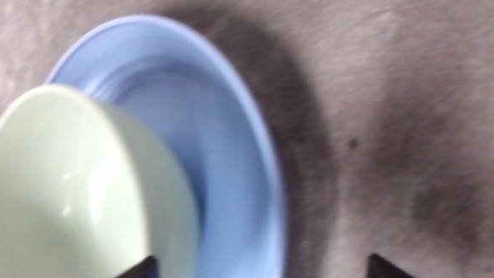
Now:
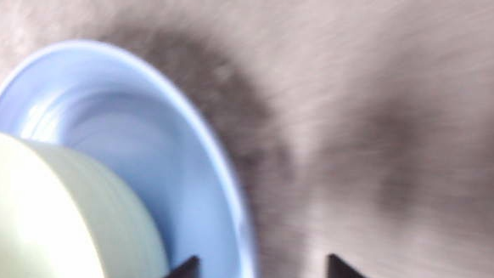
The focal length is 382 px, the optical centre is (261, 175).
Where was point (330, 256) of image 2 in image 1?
on the gripper
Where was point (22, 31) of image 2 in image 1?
[3, 62]
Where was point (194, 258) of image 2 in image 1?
on the gripper
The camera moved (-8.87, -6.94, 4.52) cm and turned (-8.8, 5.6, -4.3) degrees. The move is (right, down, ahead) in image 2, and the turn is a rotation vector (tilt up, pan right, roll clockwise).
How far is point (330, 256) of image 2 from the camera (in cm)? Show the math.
Match in image 1: it moves with the camera, so can't triangulate
Depth: about 11.9 cm
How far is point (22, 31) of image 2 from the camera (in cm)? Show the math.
Match in image 1: (3, 62)
Lens distortion: small
Without the rotation = (3, 62) rotated by (8.8, -5.6, 4.3) degrees = (-63, -42)
Shift in x = -63 - 22 = -85 px
Pixels from centre = -63 - 261 = -324 px
Depth = (focal length * move right - pixels from centre * move ahead) / shift = (382 * (-8.87) - (-324) * 4.52) / (-85) = (-3388.34 - (-1464.48)) / (-85) = -1923.86 / (-85) = 22.6 cm
